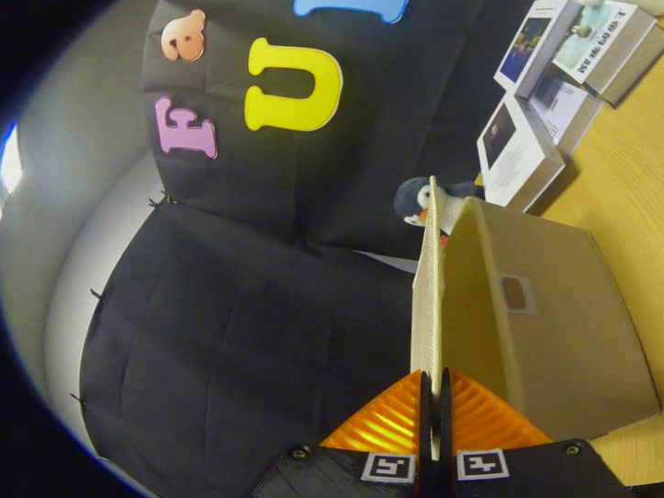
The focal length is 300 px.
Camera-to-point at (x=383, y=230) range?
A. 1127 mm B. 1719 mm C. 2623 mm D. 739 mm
A
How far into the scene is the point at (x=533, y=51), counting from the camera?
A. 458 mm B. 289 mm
B
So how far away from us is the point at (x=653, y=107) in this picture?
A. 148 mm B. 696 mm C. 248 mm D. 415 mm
A
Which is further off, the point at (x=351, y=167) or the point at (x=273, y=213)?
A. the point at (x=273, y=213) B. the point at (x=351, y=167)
A
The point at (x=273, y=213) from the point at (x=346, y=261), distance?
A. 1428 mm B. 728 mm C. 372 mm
C
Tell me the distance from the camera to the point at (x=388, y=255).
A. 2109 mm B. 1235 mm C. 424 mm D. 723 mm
B
